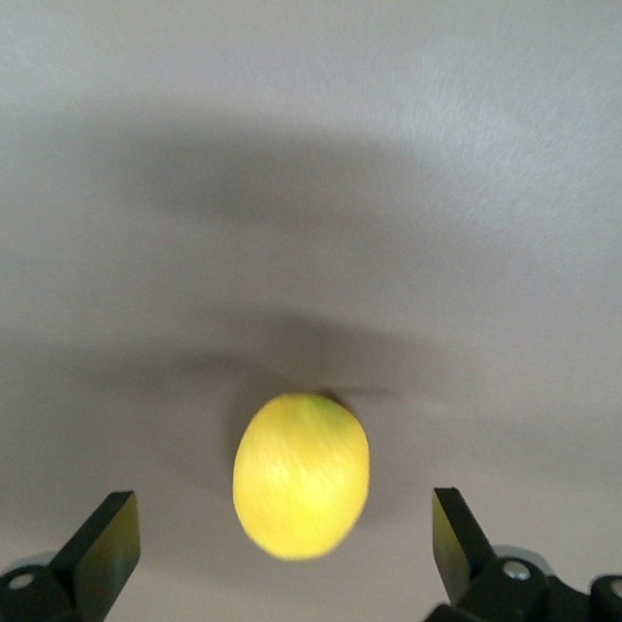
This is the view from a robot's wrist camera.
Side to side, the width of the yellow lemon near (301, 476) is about 0.057 meters.
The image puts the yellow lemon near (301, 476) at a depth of 0.196 meters.
